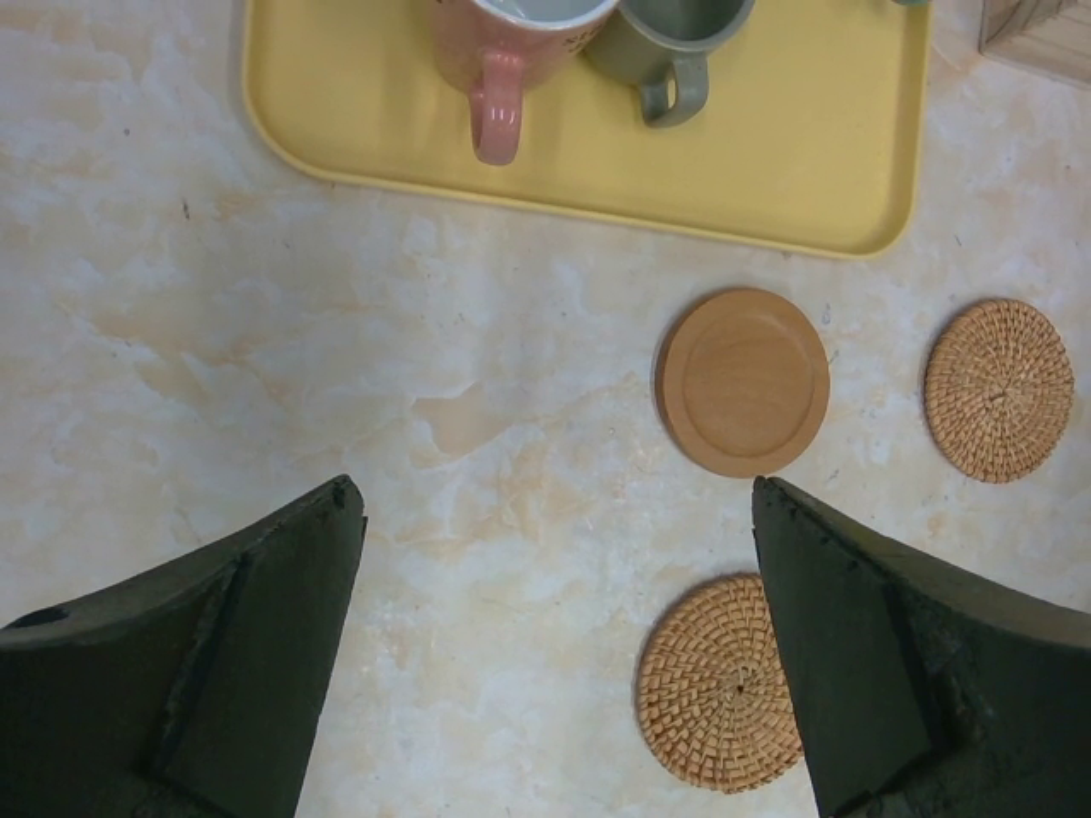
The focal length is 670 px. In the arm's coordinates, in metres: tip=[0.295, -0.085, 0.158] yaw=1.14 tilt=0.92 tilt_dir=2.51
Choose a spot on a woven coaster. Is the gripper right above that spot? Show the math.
Woven coaster: at (998, 379)
Spot straight below the gripper: (478, 460)
Offset right in the picture ~ 0.280 m
Offset up in the picture ~ 0.038 m
Picture right, in the arm's axes = (cos(yaw), sin(yaw)) = (cos(1.14), sin(1.14)) = (0.418, 0.909)
Picture up, in the arm's axes = (-sin(yaw), cos(yaw)) = (-0.909, 0.418)
Move = offset right * picture right + offset up * picture up = 0.280 * (0.418, 0.909) + 0.038 * (-0.909, 0.418) = (0.082, 0.270) m
Goal = tip + move = (0.295, -0.085) + (0.082, 0.270) = (0.377, 0.185) m
Distance to move = sqrt(0.082**2 + 0.270**2) = 0.282 m
Lined up (within 0.02 m)? 0.282 >= 0.02, so no
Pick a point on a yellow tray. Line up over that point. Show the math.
Yellow tray: at (796, 161)
Spot straight below the gripper: (478, 460)
Offset right in the picture ~ 0.154 m
Offset up in the picture ~ 0.142 m
Picture right, in the arm's axes = (cos(yaw), sin(yaw)) = (cos(1.14), sin(1.14)) = (0.418, 0.909)
Picture up, in the arm's axes = (-sin(yaw), cos(yaw)) = (-0.909, 0.418)
Move = offset right * picture right + offset up * picture up = 0.154 * (0.418, 0.909) + 0.142 * (-0.909, 0.418) = (-0.065, 0.199) m
Goal = tip + move = (0.295, -0.085) + (-0.065, 0.199) = (0.230, 0.114) m
Distance to move = sqrt((-0.065)**2 + 0.199**2) = 0.209 m
Lined up before the move (within 0.02 m)? 0.209 >= 0.02, so no
